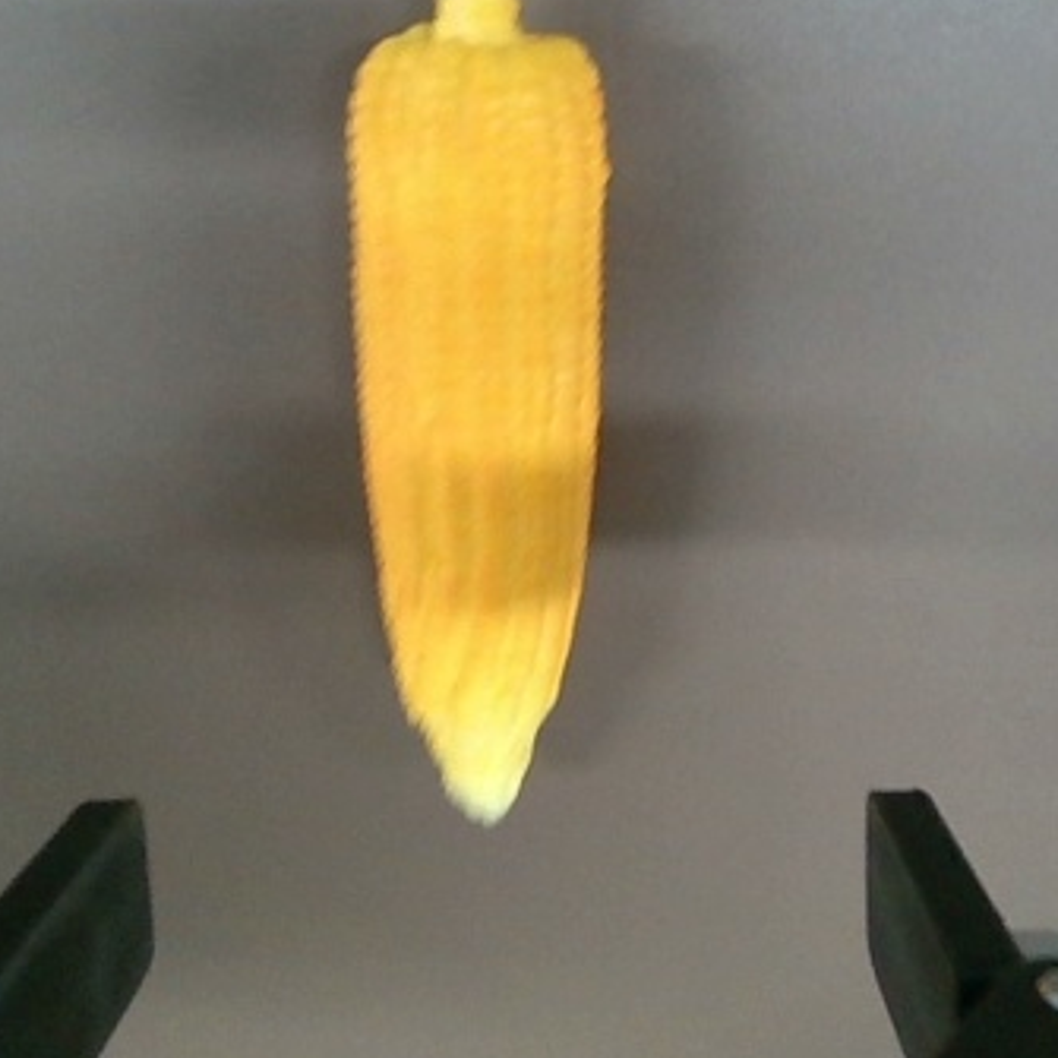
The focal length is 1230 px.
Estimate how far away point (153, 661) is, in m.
0.299
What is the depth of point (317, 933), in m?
0.325
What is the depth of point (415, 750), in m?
0.304
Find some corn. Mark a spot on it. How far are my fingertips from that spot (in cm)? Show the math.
Where the fingertips would meet: pixel (511, 810), depth ≈ 16.4 cm
Corn: pixel (475, 124), depth ≈ 21.4 cm
Forward = object depth − fingertip depth = 21.4 − 16.4 = 5.0 cm
Right of the fingertips ≈ -1.0 cm
Down from the fingertips ≈ -10.2 cm
Total distance = √(forward² + right² + down²) = √(5.0² + (-1.0)² + (-10.2)²) = 11.4 cm
